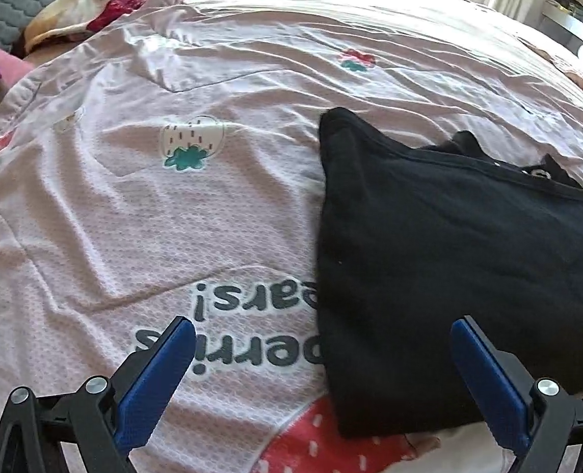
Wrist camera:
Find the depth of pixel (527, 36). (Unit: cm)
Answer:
About 79.6 cm.
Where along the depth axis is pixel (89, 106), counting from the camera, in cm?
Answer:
About 26.3 cm.
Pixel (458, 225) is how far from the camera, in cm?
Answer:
About 19.3 cm.
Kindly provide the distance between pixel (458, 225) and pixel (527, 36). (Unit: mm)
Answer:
About 1289 mm.
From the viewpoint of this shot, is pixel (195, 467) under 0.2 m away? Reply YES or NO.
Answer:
YES.
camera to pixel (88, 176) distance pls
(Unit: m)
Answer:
About 0.222 m.
